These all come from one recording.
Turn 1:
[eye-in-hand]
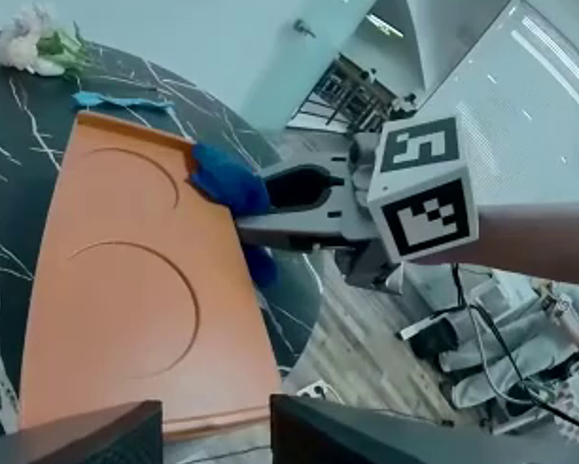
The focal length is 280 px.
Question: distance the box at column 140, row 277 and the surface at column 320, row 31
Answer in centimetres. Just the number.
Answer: 255.1

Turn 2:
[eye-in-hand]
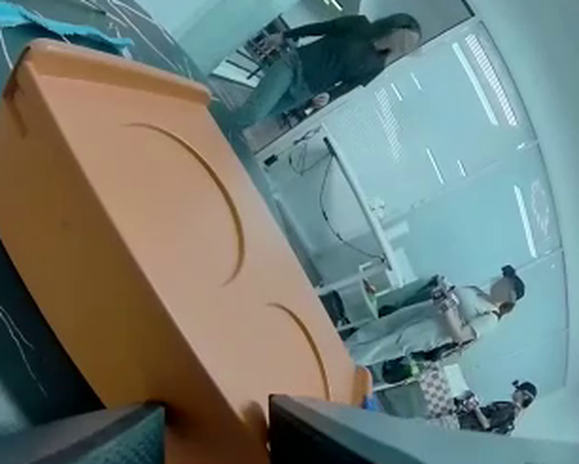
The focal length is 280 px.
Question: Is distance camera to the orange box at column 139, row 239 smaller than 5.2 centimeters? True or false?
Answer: false

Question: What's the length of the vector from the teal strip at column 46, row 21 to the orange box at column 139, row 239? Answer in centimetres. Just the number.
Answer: 26.4

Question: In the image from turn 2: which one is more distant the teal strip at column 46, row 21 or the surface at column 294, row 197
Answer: surface at column 294, row 197

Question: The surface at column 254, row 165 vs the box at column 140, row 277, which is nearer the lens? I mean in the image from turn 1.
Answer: box at column 140, row 277

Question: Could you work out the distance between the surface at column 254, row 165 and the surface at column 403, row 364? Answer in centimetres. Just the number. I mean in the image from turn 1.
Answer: 182.7

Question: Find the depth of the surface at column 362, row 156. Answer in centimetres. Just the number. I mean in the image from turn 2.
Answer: 257.1

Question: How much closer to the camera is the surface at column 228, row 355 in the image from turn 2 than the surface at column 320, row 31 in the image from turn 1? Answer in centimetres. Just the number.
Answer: 199.9

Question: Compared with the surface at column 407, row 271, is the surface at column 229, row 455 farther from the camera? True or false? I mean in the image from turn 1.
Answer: false

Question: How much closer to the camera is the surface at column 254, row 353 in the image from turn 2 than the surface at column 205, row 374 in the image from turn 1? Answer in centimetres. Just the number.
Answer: 3.0

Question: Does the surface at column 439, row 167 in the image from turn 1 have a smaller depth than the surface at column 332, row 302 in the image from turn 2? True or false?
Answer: true

